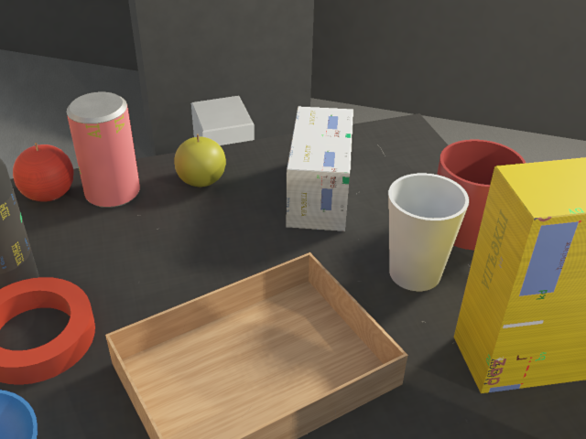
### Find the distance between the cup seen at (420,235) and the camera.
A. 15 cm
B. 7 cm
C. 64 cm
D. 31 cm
C.

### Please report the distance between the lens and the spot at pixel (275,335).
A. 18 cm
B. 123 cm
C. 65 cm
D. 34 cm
C.

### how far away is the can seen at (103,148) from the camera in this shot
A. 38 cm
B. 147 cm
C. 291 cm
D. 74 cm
D.

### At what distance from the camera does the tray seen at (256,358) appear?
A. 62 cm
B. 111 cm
A.

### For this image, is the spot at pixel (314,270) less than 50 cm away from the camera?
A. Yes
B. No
B.

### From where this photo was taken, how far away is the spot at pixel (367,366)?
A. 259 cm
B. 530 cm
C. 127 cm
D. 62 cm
D.

